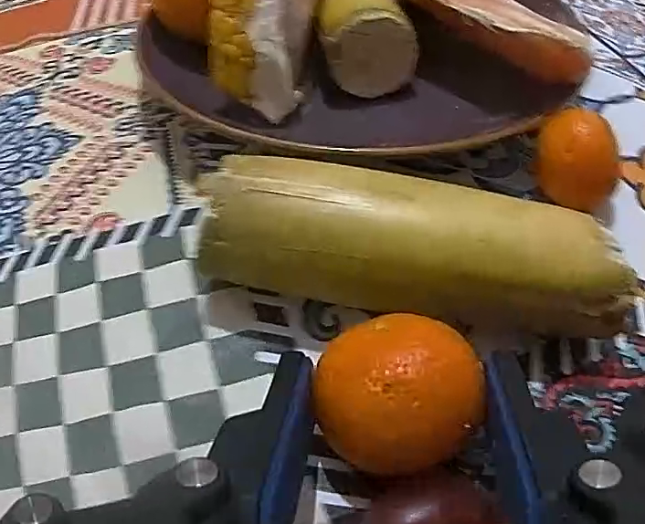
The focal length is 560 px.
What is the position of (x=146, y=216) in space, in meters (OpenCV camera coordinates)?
(-0.059, -0.014, 0.181)

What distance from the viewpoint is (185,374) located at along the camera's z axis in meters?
0.145

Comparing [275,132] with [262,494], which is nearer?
[262,494]

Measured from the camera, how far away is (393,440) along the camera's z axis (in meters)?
0.104

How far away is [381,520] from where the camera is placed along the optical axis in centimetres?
10.5

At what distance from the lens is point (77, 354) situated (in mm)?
149

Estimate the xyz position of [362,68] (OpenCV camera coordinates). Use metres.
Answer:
(0.013, -0.070, 0.194)

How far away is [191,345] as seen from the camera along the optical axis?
0.494 ft

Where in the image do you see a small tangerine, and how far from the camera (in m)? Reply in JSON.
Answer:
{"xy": [576, 158], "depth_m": 0.158}

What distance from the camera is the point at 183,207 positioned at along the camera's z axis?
184 millimetres

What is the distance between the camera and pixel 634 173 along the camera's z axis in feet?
0.638

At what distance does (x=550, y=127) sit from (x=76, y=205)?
0.537 feet

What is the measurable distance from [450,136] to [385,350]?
0.303 ft

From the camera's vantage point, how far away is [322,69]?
0.212 m

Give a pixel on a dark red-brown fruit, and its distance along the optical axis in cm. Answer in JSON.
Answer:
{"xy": [426, 520], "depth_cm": 10.3}

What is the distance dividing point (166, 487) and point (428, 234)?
0.266ft

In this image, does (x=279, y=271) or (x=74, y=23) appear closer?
(x=279, y=271)

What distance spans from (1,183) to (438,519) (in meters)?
0.194

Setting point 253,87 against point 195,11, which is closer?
point 253,87

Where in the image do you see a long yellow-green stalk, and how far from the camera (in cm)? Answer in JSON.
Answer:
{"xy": [410, 254], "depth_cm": 12.9}

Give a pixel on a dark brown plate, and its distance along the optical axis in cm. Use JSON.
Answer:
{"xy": [401, 112], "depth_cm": 19.8}
